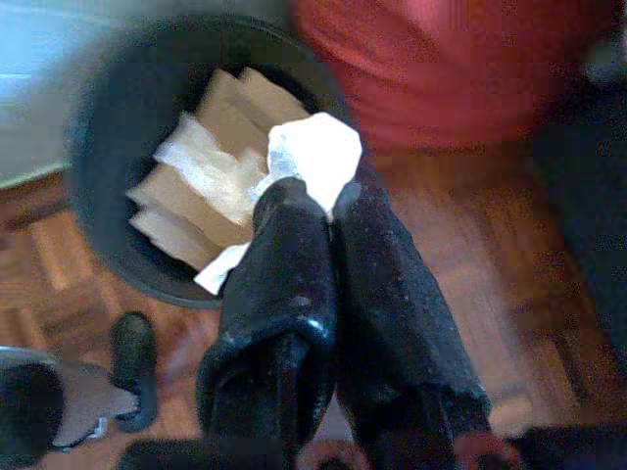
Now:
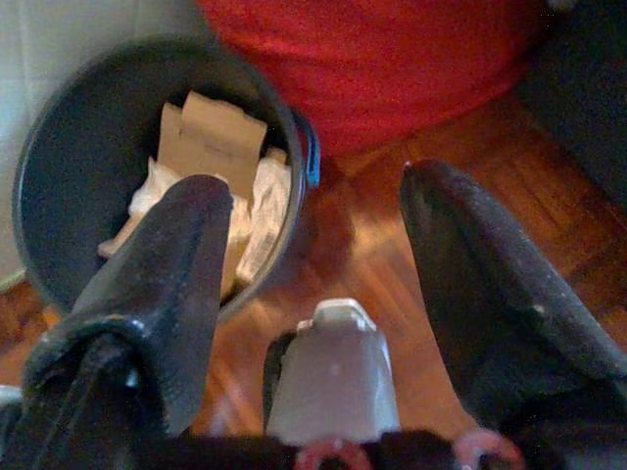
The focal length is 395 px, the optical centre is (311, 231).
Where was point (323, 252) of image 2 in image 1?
hidden
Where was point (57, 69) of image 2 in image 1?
out of view
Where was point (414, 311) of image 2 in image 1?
hidden
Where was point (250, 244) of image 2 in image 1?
hidden
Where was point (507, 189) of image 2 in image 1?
[491, 220]
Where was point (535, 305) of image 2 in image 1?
on the gripper
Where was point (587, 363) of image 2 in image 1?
on the gripper
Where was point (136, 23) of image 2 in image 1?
out of view
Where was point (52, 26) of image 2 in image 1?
out of view
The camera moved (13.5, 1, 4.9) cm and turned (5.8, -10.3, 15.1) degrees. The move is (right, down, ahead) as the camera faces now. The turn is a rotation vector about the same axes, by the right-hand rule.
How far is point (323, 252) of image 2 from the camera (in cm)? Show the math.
Match in image 1: hidden, so can't triangulate
Depth by eye ≈ 59.9 cm
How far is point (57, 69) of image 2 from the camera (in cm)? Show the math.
Match in image 1: out of view, so can't triangulate
Depth by eye ≈ 39.6 cm
